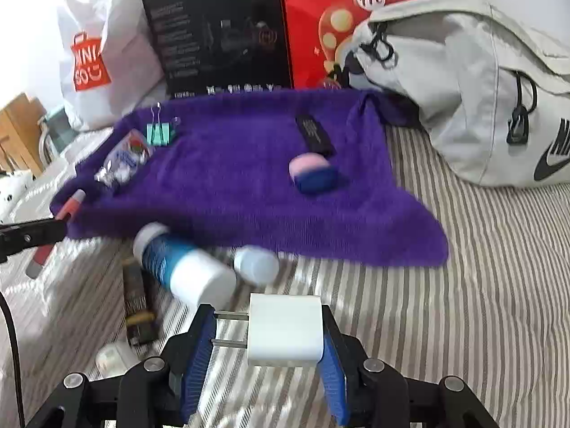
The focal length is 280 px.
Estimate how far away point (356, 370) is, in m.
0.072
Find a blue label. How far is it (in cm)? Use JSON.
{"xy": [164, 250], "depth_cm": 17.5}
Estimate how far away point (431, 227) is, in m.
0.170
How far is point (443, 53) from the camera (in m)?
0.167
